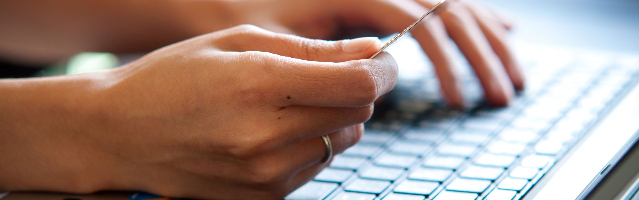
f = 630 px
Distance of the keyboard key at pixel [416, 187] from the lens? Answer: About 22.1 cm.
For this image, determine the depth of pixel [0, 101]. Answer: About 23.2 cm.
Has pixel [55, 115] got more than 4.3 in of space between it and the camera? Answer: Yep.
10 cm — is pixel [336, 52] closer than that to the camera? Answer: Nope.
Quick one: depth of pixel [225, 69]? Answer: About 20.5 cm.
